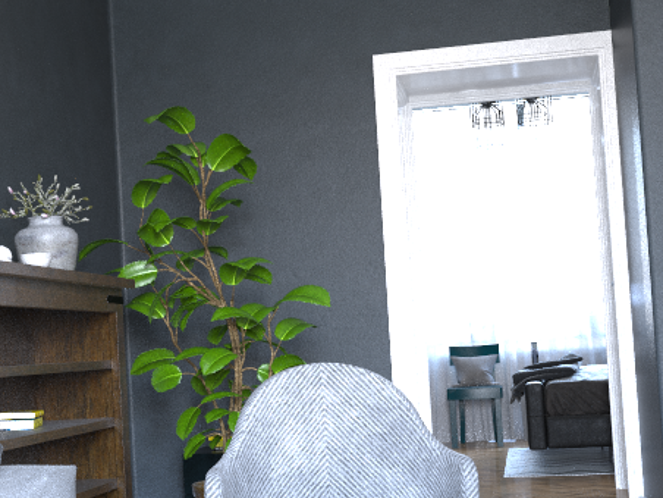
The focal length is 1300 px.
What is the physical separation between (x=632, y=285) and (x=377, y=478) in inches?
119

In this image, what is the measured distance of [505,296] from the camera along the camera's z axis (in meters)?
10.8

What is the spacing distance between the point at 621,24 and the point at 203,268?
2.33 m

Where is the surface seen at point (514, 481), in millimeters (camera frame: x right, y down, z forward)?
(1072, 1370, 7756)

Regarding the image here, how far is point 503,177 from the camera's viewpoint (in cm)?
1092

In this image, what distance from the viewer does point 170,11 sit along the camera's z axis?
6.72 m

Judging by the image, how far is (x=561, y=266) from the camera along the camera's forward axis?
10.8 meters

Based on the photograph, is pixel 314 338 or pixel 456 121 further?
pixel 456 121

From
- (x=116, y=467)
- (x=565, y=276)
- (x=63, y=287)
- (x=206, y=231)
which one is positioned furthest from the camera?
(x=565, y=276)

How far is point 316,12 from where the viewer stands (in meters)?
6.60

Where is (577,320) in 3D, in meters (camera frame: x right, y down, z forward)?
(1.99, 0.59, 10.79)

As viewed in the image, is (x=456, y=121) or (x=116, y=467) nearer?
(x=116, y=467)

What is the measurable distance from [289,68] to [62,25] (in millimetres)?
1200

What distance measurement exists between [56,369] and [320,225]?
227 centimetres

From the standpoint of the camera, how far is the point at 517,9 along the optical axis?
6457 mm

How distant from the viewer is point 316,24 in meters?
6.60

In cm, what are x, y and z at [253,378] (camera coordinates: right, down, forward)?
(-40, 65, 653)

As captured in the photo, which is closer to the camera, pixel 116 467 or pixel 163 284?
pixel 116 467

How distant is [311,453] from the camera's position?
10.9ft

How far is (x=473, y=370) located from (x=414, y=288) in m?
3.36

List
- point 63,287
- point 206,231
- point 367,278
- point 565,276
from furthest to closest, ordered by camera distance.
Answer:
point 565,276, point 367,278, point 206,231, point 63,287

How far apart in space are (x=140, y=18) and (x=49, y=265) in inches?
98.2

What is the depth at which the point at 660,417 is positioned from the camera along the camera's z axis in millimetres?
5138
